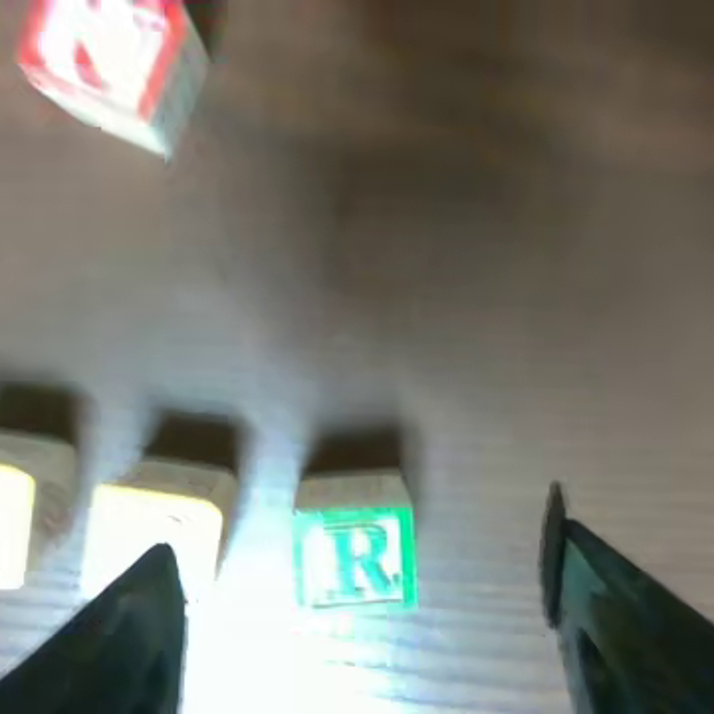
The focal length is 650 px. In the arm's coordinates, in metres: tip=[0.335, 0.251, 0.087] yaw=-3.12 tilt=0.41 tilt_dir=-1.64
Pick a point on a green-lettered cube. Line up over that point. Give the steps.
Green-lettered cube: pixel (352, 508)
Where the gripper would land: (337, 476)
Offset right in the picture ≈ 0.004 m
Offset up in the picture ≈ -0.005 m
Picture right, in the arm's axes = (cos(yaw), sin(yaw)) = (cos(-3.12), sin(-3.12)) = (-1.000, -0.022)
Picture up, in the arm's axes = (-sin(yaw), cos(yaw)) = (0.022, -1.000)
Move = offset right · picture right + offset up · picture up = 0.004 · (-1.000, -0.022) + (-0.005) · (0.022, -1.000) = (-0.004, 0.005) m
Target = tip + move = (0.335, 0.251) + (-0.004, 0.005) = (0.331, 0.256) m
Length of the move = √((-0.004)² + 0.005²) = 0.006 m
Lined up before moving (within 0.02 m)? 0.006 < 0.02, so yes
